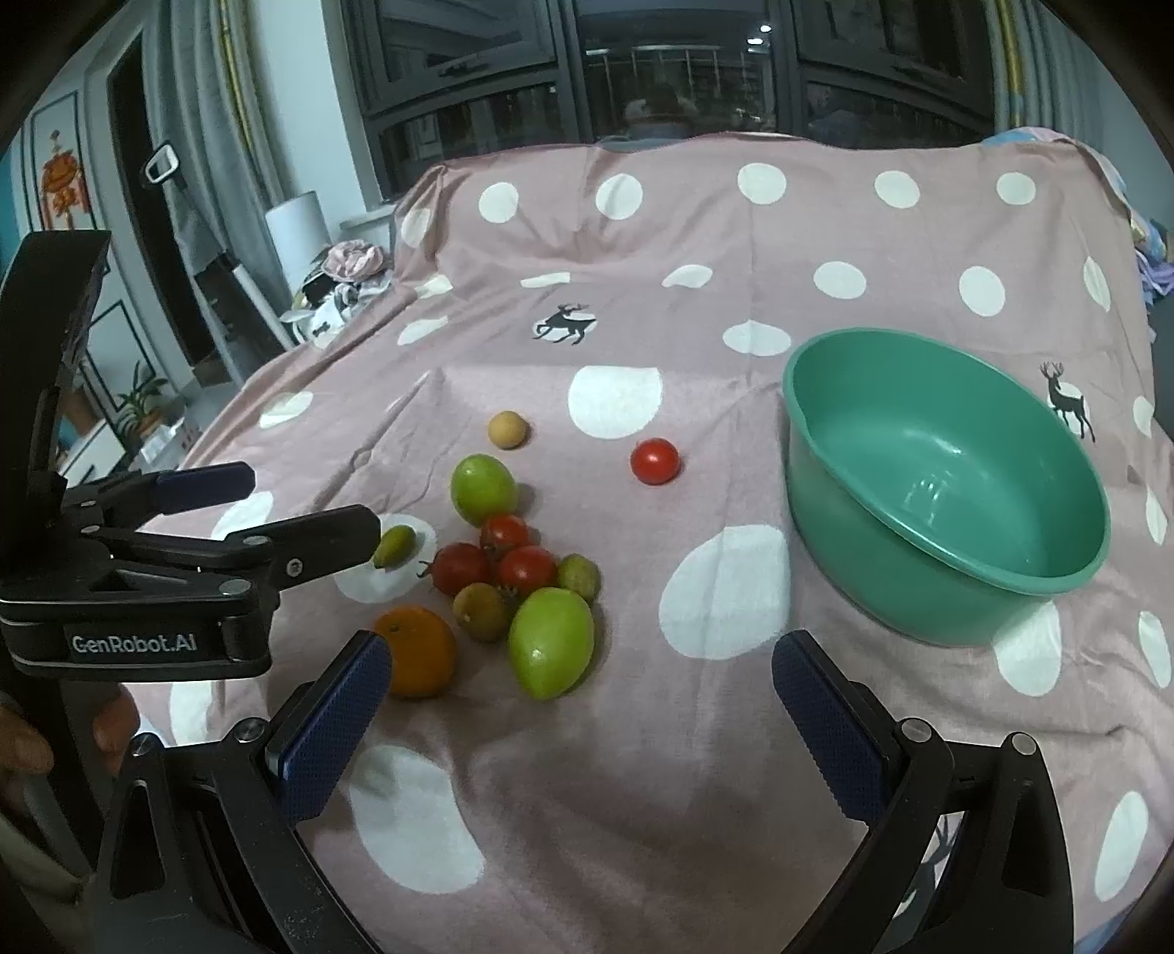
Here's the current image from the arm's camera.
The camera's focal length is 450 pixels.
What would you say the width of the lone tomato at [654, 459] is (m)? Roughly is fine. Around 0.03 metres, I'd say.
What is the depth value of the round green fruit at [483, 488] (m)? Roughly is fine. Roughly 0.24 metres.
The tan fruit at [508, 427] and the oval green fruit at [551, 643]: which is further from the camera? The tan fruit, it's more distant.
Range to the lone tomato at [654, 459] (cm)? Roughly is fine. Around 26 centimetres.
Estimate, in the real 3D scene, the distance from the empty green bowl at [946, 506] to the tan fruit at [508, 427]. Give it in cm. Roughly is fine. roughly 30 centimetres
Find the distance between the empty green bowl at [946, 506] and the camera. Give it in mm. About 221 millimetres from the camera.
